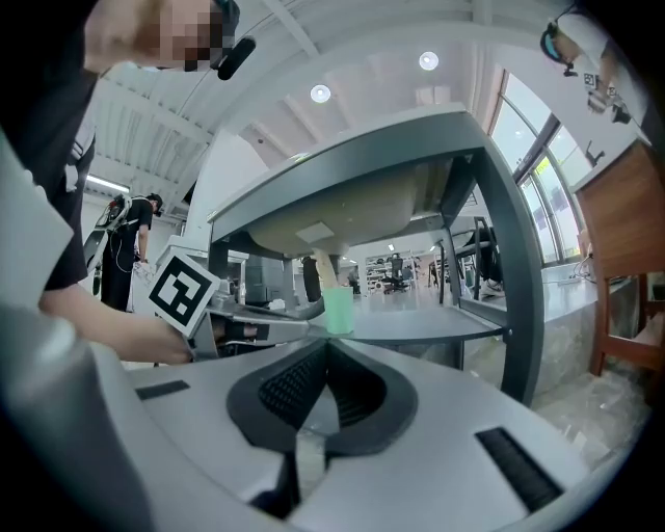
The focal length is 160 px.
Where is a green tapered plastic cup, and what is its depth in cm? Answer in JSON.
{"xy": [338, 299], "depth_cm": 30.4}
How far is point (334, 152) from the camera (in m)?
0.233
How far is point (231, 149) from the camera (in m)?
1.557
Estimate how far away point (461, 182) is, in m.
0.237
